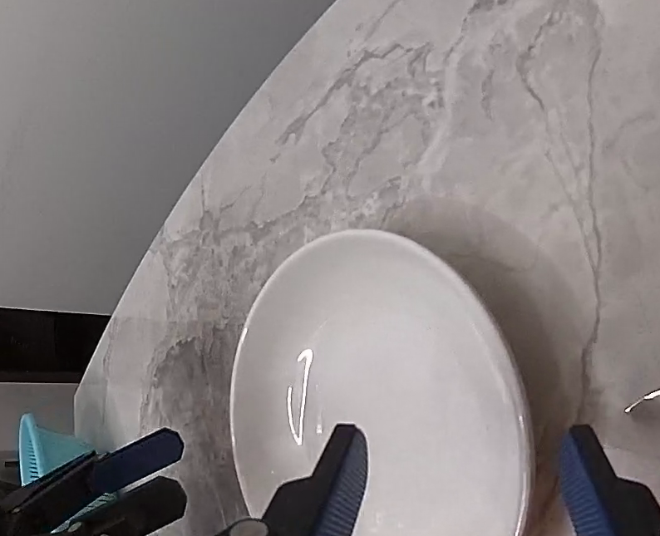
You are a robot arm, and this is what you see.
Of pixel (645,147) and pixel (195,466), nearest the camera position is pixel (645,147).
The scene depth at pixel (129,2) is 61.9 cm.
Pixel (534,320) appears at a camera distance of 16.7 cm.
Pixel (412,309) is at a depth of 20.5 cm.
